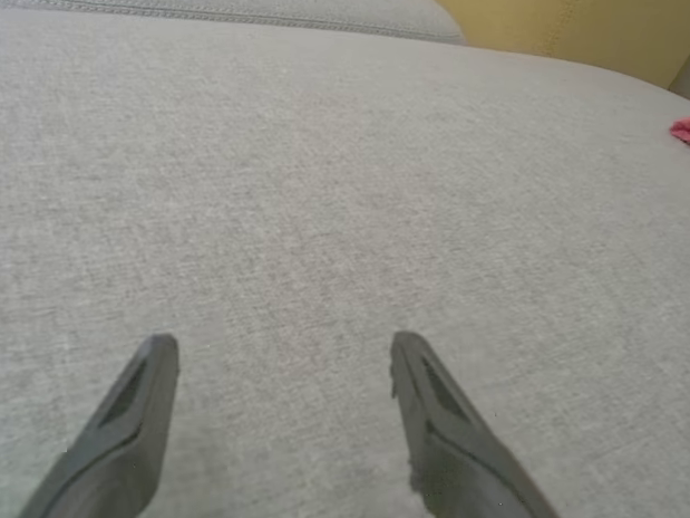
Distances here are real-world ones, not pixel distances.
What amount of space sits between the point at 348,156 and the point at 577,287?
0.091 m

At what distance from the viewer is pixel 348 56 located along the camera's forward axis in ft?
1.043

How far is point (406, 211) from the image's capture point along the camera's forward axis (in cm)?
18.9

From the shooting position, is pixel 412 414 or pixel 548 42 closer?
pixel 412 414

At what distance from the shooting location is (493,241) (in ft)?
0.629

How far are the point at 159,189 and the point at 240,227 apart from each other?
27 millimetres

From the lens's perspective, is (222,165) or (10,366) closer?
(10,366)

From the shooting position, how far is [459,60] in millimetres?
377

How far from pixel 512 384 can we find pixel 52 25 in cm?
25.0

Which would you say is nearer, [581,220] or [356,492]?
[356,492]

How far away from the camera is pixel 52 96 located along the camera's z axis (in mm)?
184

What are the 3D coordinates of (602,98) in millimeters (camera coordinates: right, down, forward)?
(173, -108, 398)

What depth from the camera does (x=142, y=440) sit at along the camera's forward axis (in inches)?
2.88

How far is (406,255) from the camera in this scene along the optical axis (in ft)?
0.558

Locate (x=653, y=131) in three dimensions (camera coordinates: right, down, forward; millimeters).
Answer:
(192, -79, 368)

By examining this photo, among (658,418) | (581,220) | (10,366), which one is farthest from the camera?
(581,220)

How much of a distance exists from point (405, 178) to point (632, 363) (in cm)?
9.6

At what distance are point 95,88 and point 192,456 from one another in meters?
0.154

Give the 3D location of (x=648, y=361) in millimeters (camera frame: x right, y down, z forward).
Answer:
(91, 31, 172)

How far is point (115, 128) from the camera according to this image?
178 mm

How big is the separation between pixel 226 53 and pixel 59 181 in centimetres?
14.5

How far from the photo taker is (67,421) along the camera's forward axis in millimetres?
97

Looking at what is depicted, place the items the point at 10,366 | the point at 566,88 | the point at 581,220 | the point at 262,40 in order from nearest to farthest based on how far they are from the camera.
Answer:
the point at 10,366, the point at 581,220, the point at 262,40, the point at 566,88
